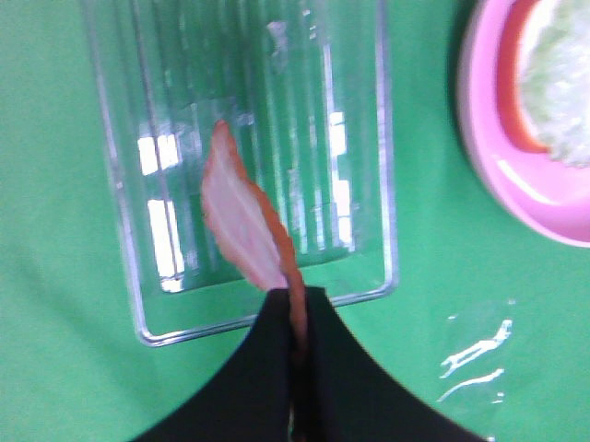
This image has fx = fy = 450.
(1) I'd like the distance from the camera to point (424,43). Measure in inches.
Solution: The camera sees point (424,43) at a depth of 10.6in.
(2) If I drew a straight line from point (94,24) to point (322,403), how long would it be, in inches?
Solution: The estimated distance from point (322,403) to point (94,24) is 8.9in.
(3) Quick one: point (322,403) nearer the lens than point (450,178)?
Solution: yes
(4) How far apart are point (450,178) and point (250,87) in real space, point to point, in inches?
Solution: A straight line from point (450,178) to point (250,87) would be 5.5in long.
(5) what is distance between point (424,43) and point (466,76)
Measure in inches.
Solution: The vector from point (424,43) to point (466,76) has a length of 1.3in.
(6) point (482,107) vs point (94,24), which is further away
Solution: When point (482,107) and point (94,24) are compared by camera distance, the farther is point (482,107).
